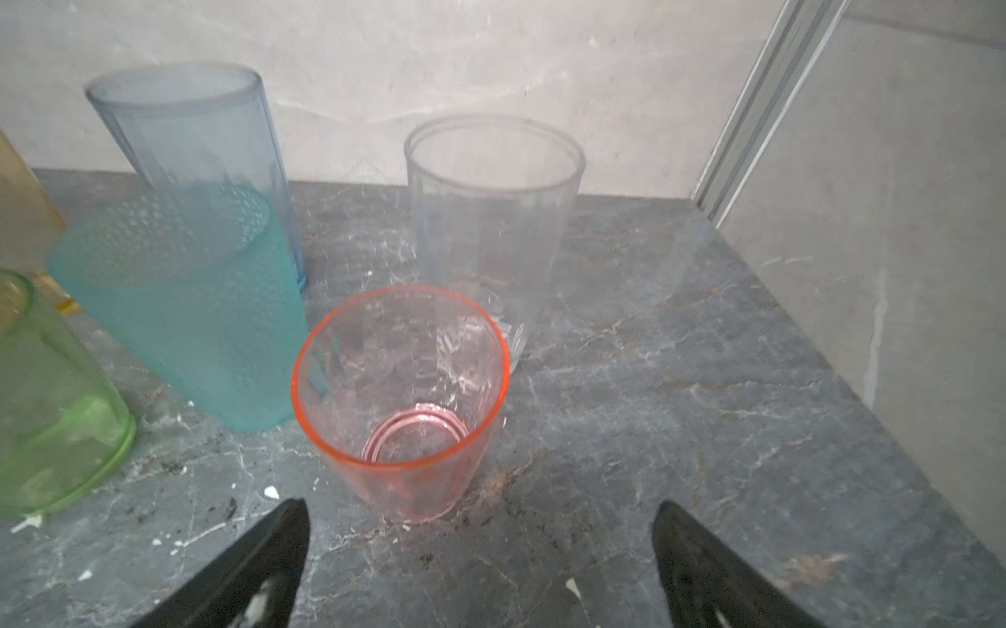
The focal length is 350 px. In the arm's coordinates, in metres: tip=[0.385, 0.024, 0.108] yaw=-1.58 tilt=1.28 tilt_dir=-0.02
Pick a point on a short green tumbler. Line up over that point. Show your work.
Short green tumbler: at (68, 426)
Where the gripper would land: (463, 598)
Gap right in the picture ≈ -0.185 m
Gap up in the picture ≈ 0.051 m
Picture right, in the arm's axes = (cos(yaw), sin(yaw)) = (cos(-1.58), sin(-1.58)) = (-0.009, -1.000)
Picture up, in the arm's axes = (-sin(yaw), cos(yaw)) = (1.000, -0.009)
Move = gap right × picture right + gap up × picture up = -0.185 × (-0.009, -1.000) + 0.051 × (1.000, -0.009) = (0.053, 0.185) m
Goal = tip + move = (0.385, 0.024) + (0.053, 0.185) = (0.438, 0.209) m
Length of the move = √(0.053² + 0.185²) = 0.192 m
Lined up to begin with (within 0.02 m)? 0.192 ≥ 0.02, so no
